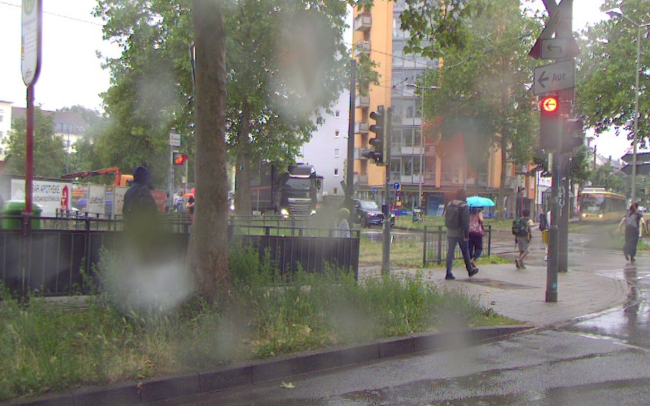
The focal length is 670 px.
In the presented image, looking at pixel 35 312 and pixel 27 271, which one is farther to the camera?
pixel 27 271

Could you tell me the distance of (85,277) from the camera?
20.3 ft

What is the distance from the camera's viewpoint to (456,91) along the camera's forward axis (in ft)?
174

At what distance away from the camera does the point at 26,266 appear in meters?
7.20

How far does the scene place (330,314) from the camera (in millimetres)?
7684

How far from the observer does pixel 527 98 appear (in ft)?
35.9

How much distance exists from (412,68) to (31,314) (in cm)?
6368

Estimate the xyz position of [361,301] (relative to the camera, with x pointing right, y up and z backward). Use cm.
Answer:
(44, -117, -844)

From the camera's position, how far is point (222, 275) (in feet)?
23.2

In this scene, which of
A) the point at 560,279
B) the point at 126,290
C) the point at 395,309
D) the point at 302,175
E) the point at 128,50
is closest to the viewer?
the point at 126,290

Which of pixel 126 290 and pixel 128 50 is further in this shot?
pixel 128 50

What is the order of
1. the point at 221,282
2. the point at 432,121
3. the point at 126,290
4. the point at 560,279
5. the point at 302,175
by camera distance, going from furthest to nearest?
the point at 432,121, the point at 302,175, the point at 560,279, the point at 221,282, the point at 126,290

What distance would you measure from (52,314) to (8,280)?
0.75 m

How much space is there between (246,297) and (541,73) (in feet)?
21.2

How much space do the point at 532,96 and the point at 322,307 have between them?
18.0 ft

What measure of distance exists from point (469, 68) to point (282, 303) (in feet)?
145

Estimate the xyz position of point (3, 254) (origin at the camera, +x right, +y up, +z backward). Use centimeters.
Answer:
(-343, -53, -702)

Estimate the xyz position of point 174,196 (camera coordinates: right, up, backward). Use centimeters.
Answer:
(-155, 6, -685)

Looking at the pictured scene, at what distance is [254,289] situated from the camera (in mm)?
7131

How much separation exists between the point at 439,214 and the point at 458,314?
19.4 feet

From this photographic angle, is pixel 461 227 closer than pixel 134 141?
Yes

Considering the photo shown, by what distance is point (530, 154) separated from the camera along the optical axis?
36.3 ft

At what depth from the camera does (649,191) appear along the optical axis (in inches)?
1451
